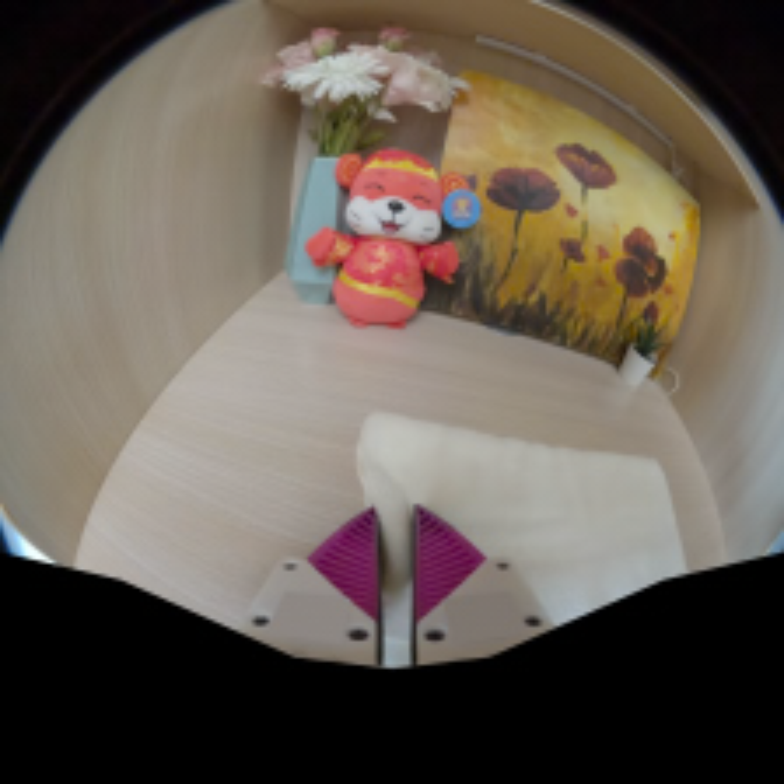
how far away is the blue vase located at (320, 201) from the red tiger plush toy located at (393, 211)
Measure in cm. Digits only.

9.7

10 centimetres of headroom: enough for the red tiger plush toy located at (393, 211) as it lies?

no

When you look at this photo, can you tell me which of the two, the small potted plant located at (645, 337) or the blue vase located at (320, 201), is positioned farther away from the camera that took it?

small potted plant

